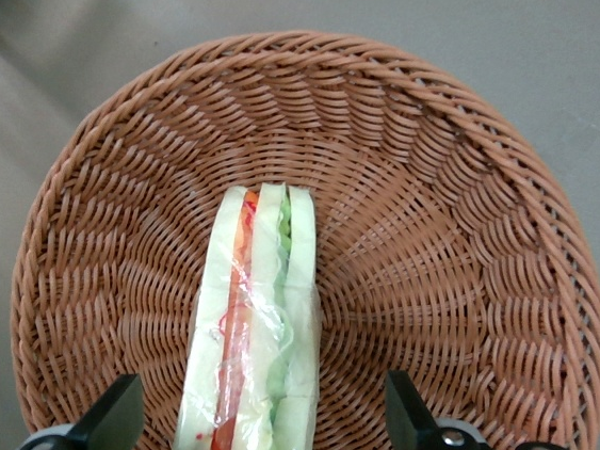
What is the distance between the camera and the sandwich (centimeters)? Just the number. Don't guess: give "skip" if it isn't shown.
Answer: 17.0
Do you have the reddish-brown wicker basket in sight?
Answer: yes
